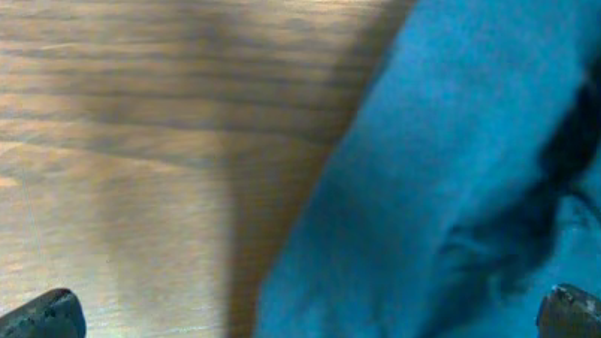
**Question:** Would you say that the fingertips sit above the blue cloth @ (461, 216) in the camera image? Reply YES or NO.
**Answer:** NO

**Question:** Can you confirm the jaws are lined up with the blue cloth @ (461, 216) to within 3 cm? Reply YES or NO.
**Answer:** NO

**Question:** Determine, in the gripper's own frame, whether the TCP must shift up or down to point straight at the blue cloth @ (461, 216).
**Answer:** down

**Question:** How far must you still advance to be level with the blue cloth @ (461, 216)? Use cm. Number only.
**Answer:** 9

